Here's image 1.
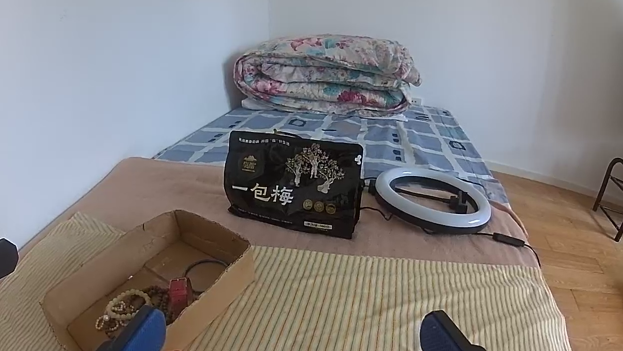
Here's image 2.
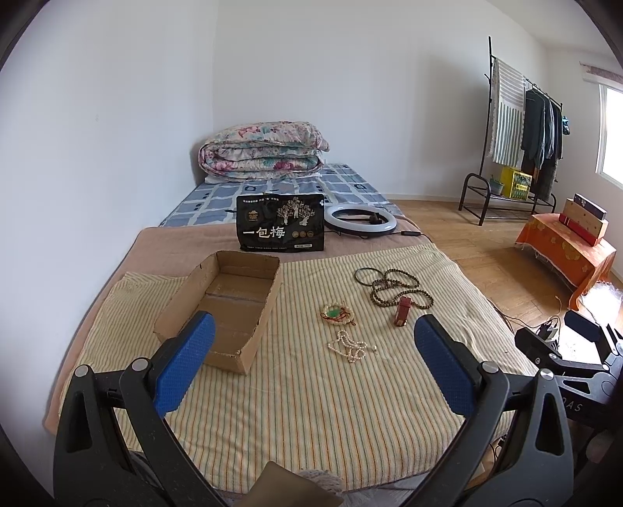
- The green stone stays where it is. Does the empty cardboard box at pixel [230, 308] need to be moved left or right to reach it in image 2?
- right
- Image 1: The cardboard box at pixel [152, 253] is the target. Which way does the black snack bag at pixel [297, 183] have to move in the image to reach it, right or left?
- left
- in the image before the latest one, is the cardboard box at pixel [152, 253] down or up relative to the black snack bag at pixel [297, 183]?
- down
